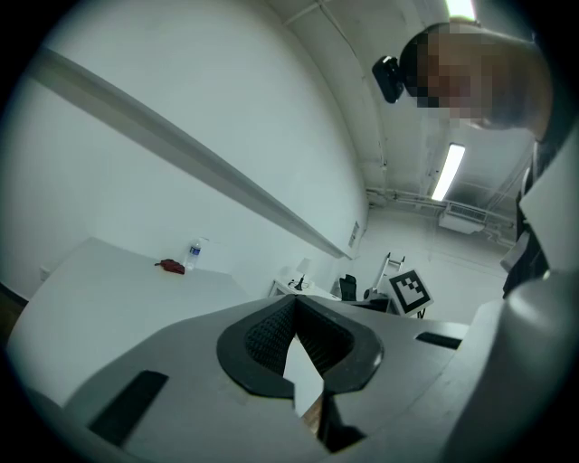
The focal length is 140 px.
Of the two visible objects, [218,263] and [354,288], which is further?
[354,288]

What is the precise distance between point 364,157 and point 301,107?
1388 mm

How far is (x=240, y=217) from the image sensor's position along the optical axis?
86.0cm

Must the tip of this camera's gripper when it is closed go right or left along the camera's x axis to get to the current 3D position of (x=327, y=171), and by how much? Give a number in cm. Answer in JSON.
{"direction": "right", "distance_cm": 35.6}

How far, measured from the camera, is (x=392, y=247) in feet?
7.983

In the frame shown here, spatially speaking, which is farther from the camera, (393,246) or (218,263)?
(393,246)

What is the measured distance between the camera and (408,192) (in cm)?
186.3

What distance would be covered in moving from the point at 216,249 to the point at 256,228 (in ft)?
1.022

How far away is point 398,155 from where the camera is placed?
1.537 m

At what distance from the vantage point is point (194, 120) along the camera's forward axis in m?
0.414

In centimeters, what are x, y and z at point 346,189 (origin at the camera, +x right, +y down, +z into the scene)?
(74.5, -53.4, 169.8)

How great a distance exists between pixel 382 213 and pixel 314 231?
2.342 metres

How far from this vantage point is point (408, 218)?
2.415m

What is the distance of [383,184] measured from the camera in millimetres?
1992

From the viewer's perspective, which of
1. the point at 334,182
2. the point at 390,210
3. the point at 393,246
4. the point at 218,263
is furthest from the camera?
the point at 390,210

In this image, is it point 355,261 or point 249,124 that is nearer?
point 249,124

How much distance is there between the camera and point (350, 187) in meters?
1.776

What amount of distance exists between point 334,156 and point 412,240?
245.6cm

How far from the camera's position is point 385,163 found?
60.40 inches

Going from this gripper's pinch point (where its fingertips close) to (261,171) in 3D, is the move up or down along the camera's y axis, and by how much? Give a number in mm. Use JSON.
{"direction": "up", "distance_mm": 387}

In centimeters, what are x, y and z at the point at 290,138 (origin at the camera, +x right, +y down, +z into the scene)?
(0.1, -61.4, 82.3)

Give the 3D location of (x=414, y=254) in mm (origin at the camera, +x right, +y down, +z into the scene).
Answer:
(2455, 494, 2137)

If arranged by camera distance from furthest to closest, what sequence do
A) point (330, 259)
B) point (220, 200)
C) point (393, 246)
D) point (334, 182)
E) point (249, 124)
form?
point (393, 246)
point (330, 259)
point (334, 182)
point (220, 200)
point (249, 124)

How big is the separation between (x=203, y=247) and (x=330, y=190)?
1.247 metres

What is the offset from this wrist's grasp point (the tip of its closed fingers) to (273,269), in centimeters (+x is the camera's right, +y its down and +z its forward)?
(-16.3, 31.4, 110.1)

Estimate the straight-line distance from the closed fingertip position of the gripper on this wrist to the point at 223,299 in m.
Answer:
0.648

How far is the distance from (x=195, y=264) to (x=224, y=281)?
0.205m
